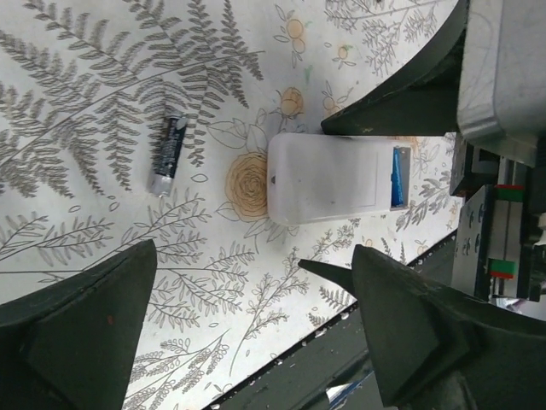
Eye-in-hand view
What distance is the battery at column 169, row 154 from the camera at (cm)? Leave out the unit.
17.6
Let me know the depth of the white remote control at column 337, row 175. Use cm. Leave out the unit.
23.2
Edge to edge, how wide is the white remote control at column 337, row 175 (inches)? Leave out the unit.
2.0
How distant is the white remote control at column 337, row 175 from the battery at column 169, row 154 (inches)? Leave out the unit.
4.2
